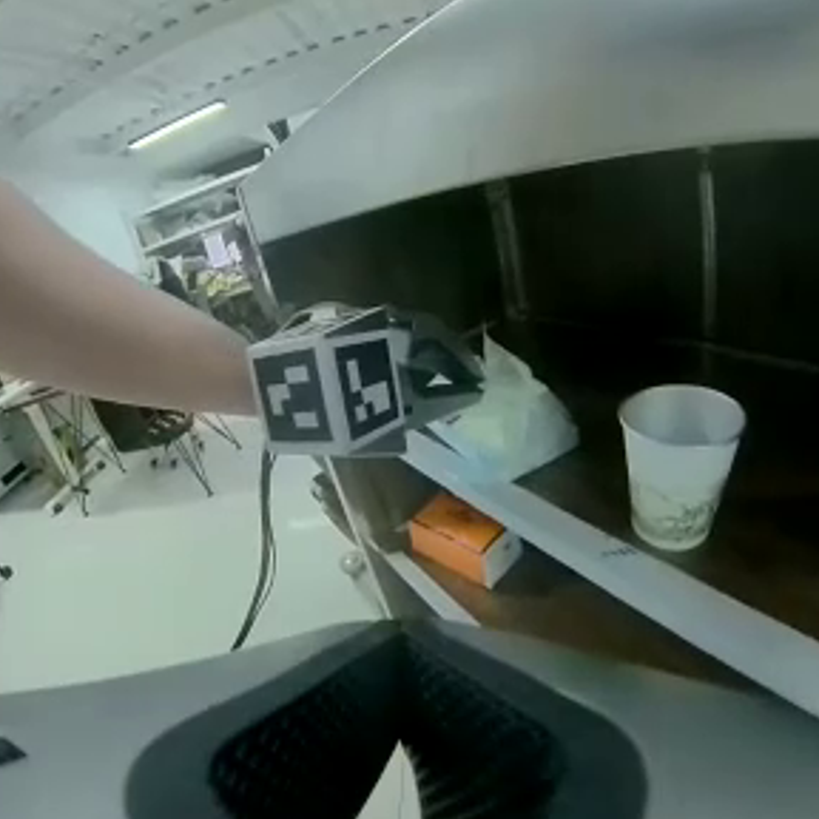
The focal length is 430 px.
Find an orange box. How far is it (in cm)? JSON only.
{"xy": [447, 533], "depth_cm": 60.1}
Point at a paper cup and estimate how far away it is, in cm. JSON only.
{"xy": [681, 430], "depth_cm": 24.3}
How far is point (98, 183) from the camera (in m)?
3.28
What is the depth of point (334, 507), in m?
0.82
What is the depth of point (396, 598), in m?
0.72
